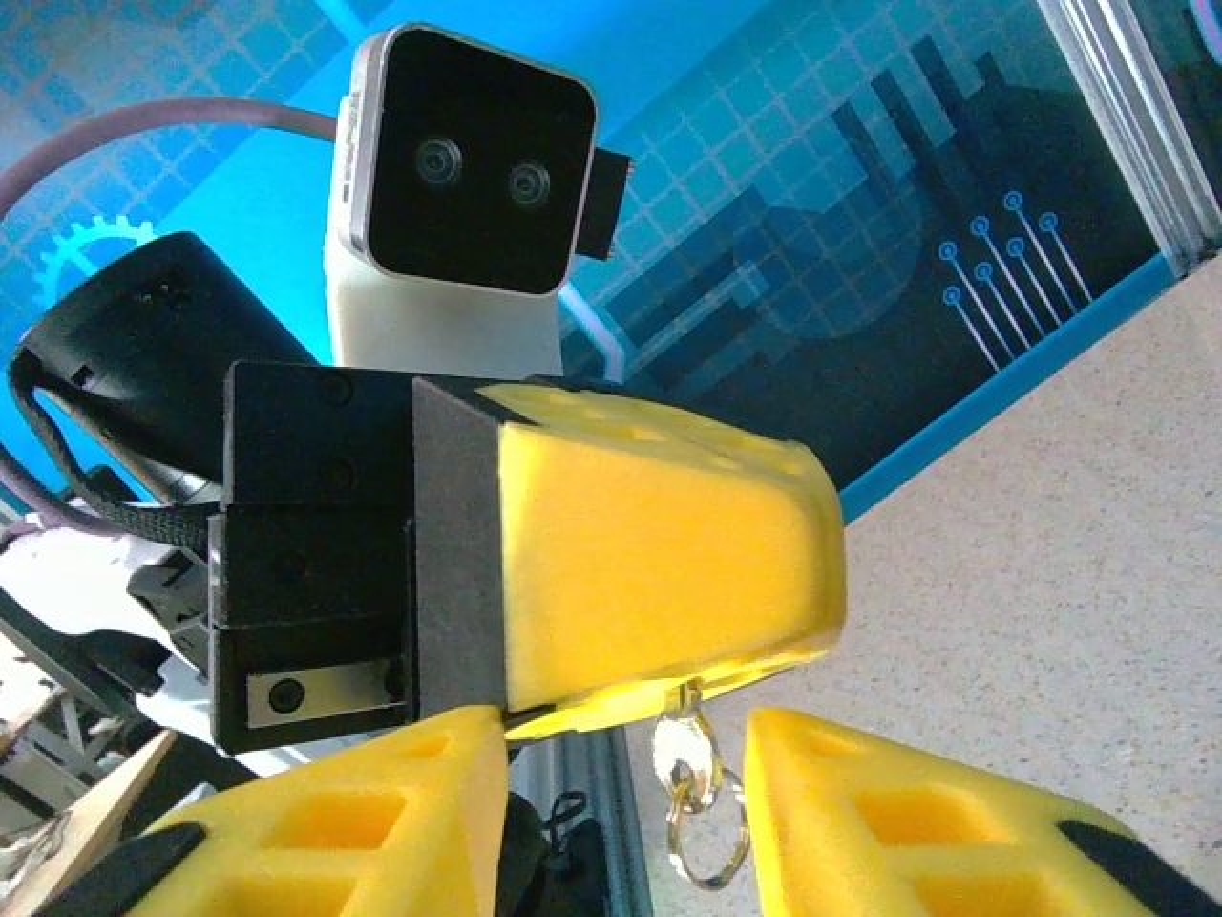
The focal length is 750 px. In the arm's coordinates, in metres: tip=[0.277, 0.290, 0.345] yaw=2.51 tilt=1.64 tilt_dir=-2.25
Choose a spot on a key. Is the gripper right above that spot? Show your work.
Key: pixel (676, 736)
Going straight down, the gripper lands at: (625, 743)
Gap right in the image ~ 0.003 m
Gap up in the image ~ 0.006 m
Image right, in the arm's axes = (cos(yaw), sin(yaw)) = (cos(2.51), sin(2.51)) = (-0.807, 0.590)
Image up, in the arm's axes = (-sin(yaw), cos(yaw)) = (-0.590, -0.807)
Move = gap right * image right + gap up * image up = 0.003 * (-0.807, 0.590) + 0.006 * (-0.590, -0.807) = (-0.006, -0.003) m
Target = tip + move = (0.277, 0.290) + (-0.006, -0.003) = (0.271, 0.287) m
Length of the move = sqrt((-0.006)**2 + (-0.003)**2) = 0.007 m
Lined up (within 0.02 m)? 0.007 < 0.02, so yes
